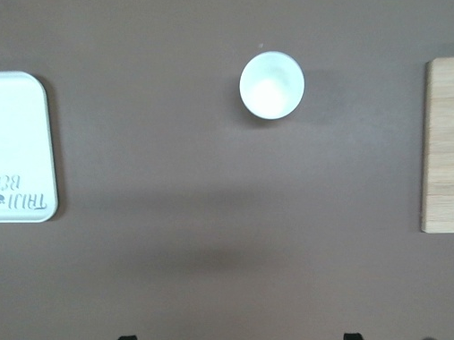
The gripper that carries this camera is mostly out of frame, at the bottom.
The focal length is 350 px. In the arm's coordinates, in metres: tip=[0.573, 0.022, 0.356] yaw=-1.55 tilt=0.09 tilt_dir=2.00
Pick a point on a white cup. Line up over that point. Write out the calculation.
White cup: at (272, 82)
Where the gripper would land: (272, 217)
Gap right in the picture ≈ 0.004 m
Gap up in the picture ≈ 0.188 m
Picture right, in the arm's axes = (cos(yaw), sin(yaw)) = (cos(-1.55), sin(-1.55)) = (0.021, -1.000)
Picture up, in the arm's axes = (-sin(yaw), cos(yaw)) = (1.000, 0.021)
Move = gap right · picture right + gap up · picture up = 0.004 · (0.021, -1.000) + 0.188 · (1.000, 0.021) = (0.188, 0.000) m
Target = tip + move = (0.573, 0.022) + (0.188, 0.000) = (0.761, 0.022) m
Length of the move = √(0.188² + 0.000²) = 0.188 m
Already lined up (within 0.02 m)? 0.188 ≥ 0.02, so no
